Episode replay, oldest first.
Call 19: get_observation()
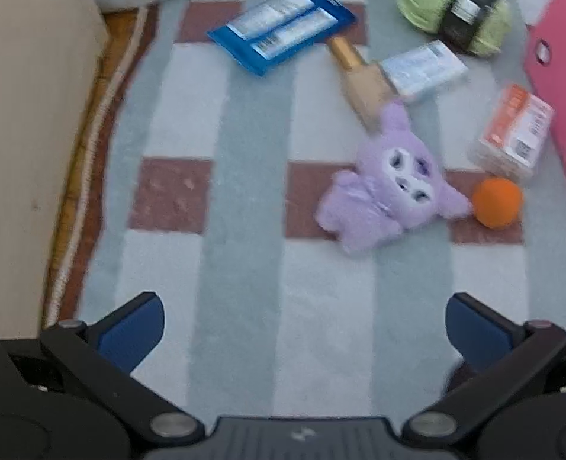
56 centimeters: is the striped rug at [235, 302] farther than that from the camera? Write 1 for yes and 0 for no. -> 0
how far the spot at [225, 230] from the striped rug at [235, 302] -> 5.9 centimeters
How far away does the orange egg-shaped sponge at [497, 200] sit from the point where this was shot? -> 31.7 centimeters
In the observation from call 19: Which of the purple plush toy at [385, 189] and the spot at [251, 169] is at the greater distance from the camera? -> the spot at [251, 169]
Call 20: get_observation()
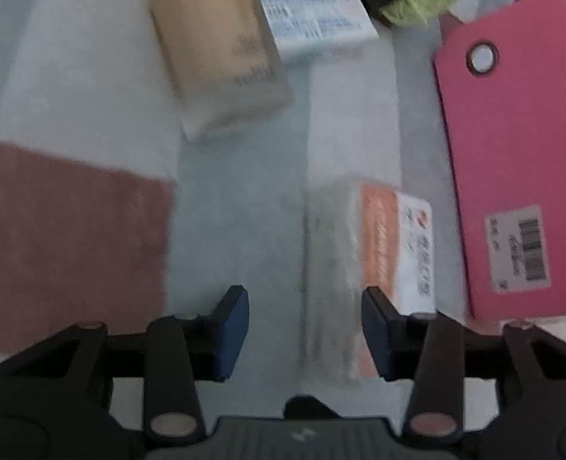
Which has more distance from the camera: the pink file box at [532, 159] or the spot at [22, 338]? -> the pink file box at [532, 159]
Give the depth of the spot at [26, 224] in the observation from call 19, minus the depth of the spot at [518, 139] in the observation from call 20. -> 7.3 centimeters
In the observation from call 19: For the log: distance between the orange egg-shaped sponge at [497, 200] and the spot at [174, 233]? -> 25.9 centimeters
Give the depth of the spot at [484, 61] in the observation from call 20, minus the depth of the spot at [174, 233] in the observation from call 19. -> -10.1 centimeters
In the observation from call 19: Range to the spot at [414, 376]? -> 30.7 centimeters
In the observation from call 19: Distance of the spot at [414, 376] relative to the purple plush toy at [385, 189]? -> 14.2 centimeters
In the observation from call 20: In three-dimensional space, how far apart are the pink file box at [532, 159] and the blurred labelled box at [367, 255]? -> 13.6 centimeters
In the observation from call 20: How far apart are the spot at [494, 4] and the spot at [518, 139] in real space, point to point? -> 19.0 centimeters
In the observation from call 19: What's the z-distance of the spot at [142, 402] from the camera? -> 6.9 centimeters
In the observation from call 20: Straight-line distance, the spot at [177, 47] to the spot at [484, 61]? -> 20.3 centimeters
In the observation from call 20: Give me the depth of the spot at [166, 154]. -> 16.3 centimeters
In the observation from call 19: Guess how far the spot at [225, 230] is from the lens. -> 35.2 centimeters
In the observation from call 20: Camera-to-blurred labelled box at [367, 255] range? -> 17.6 centimeters
